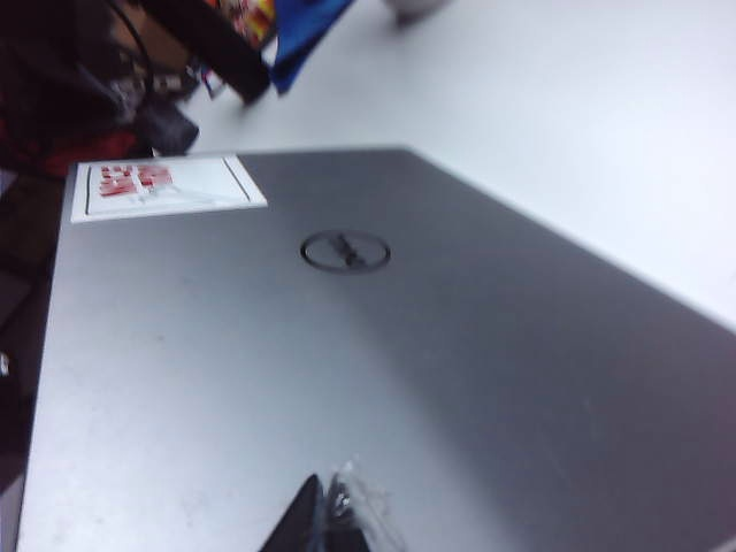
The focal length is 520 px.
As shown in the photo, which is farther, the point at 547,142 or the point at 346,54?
the point at 346,54

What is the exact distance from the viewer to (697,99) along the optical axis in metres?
0.278

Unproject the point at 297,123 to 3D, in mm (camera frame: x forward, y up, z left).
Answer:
(601, 173, 89)

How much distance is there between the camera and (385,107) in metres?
0.488

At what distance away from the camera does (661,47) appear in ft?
1.027

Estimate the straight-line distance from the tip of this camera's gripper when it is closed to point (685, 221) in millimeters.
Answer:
225

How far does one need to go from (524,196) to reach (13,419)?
469 mm

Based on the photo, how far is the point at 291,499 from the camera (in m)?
0.092

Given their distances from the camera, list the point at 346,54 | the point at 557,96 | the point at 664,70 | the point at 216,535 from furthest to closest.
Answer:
1. the point at 346,54
2. the point at 557,96
3. the point at 664,70
4. the point at 216,535

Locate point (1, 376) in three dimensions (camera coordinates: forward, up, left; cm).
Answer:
(46.8, -9.1, 33.3)

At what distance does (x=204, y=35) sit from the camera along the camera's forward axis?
656 mm

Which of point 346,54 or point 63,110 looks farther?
point 346,54

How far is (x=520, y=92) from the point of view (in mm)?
375

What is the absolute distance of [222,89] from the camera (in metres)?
0.872

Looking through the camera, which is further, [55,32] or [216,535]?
[55,32]

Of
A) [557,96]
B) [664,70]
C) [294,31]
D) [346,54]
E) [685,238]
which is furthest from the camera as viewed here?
[294,31]

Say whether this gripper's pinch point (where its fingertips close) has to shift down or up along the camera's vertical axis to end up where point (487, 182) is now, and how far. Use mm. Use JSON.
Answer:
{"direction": "up", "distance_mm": 98}

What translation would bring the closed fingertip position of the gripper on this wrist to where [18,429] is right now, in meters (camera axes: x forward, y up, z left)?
(0.371, -0.101, 0.308)

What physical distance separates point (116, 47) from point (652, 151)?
13.76 inches

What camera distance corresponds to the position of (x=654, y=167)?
10.71 inches

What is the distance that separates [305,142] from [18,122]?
11.26 inches

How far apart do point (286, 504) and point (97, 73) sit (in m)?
0.324

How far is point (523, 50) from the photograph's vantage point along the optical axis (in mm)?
399

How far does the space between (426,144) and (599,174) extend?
6.16 inches

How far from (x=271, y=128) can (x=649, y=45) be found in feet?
1.436

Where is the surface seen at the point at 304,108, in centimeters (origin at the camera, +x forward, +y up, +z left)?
(61.1, 19.3, 8.2)

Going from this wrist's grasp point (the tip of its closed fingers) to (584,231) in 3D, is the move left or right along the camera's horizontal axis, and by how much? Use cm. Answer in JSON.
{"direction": "right", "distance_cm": 12.0}
